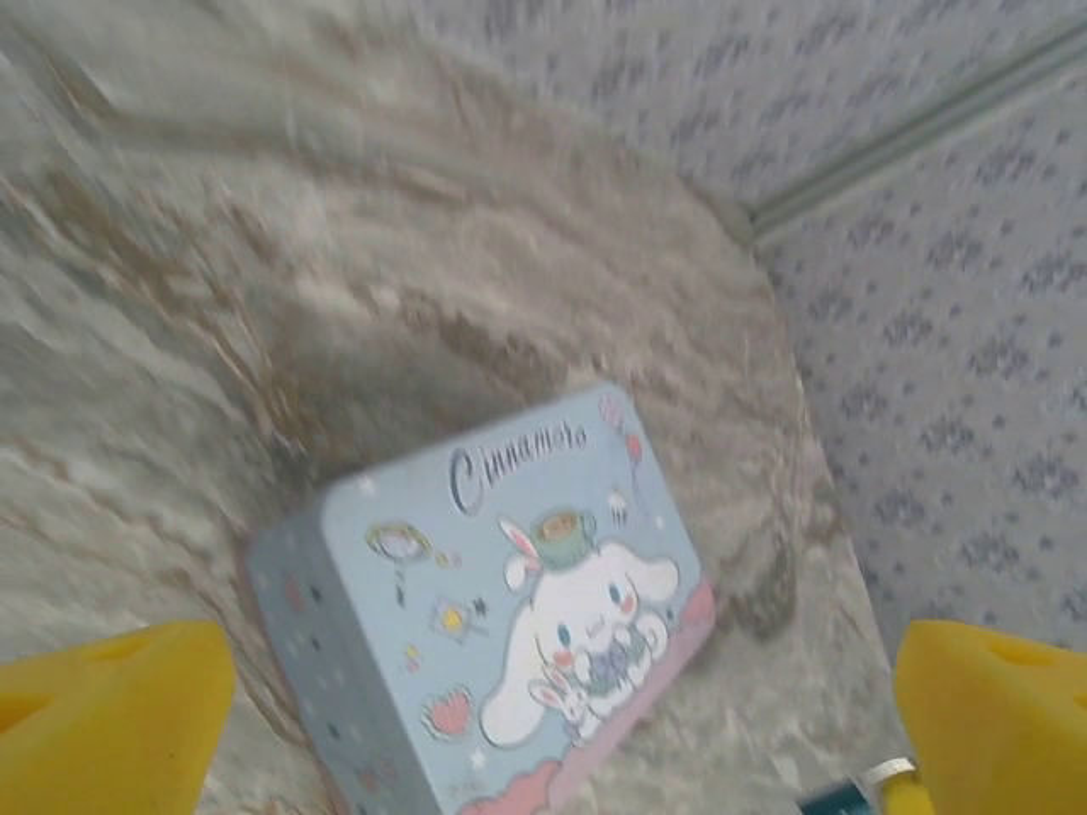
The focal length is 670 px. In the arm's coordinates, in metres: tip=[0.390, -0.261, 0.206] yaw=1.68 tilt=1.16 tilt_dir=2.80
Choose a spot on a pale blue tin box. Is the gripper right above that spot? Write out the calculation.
Pale blue tin box: at (484, 601)
Spot straight below the gripper: (148, 728)
Error right in the image ≈ 0.073 m
Error up in the image ≈ 0.040 m
Image right, in the arm's axes = (cos(yaw), sin(yaw)) = (cos(1.68), sin(1.68)) = (-0.109, 0.994)
Image up, in the arm's axes = (-sin(yaw), cos(yaw)) = (-0.994, -0.109)
Move = error right * image right + error up * image up = 0.073 * (-0.109, 0.994) + 0.040 * (-0.994, -0.109) = (-0.048, 0.068) m
New position = tip + move = (0.390, -0.261) + (-0.048, 0.068) = (0.342, -0.193) m
Length of the move = sqrt((-0.048)^2 + 0.068^2) = 0.083 m
Lined up (within 0.02 m)? 0.083 >= 0.02, so no
